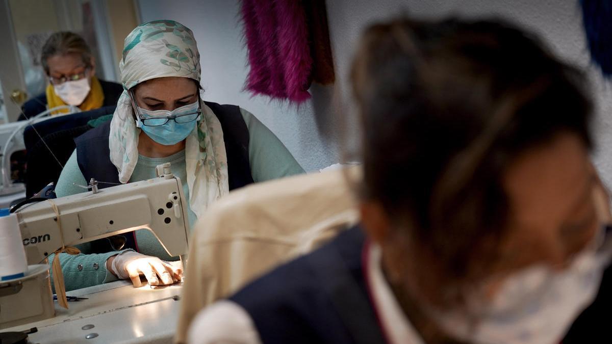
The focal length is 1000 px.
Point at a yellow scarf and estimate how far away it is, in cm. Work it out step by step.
Position in the image: (86, 104)
Endpoints: (46, 101), (103, 95)
Span in the image = √((103 - 46)² + (101 - 95)²) = 57 px
Real span ≈ 20.0 cm
Depth = focal length × real span / span in the image = 1000 × 20.0 / 57 = 350.9 cm
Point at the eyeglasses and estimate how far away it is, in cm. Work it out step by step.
Position in the image: (166, 118)
Endpoints: (136, 113), (199, 116)
Span in the image = √((199 - 136)² + (116 - 113)²) = 63 px
Real span ≈ 12.9 cm
Depth = focal length × real span / span in the image = 1000 × 12.9 / 63 = 204.8 cm
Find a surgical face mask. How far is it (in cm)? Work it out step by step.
Position in the image: (171, 127)
Endpoints: (136, 126), (199, 117)
Span in the image = √((199 - 136)² + (126 - 117)²) = 64 px
Real span ≈ 13.1 cm
Depth = focal length × real span / span in the image = 1000 × 13.1 / 64 = 204.7 cm
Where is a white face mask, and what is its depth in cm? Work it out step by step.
Position in the image: (73, 91)
Endpoints: (55, 94), (91, 87)
Span in the image = √((91 - 55)² + (94 - 87)²) = 37 px
Real span ≈ 12.3 cm
Depth = focal length × real span / span in the image = 1000 × 12.3 / 37 = 332.4 cm
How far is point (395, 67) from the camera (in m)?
1.151
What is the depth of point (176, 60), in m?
2.093
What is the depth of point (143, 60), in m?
2.084
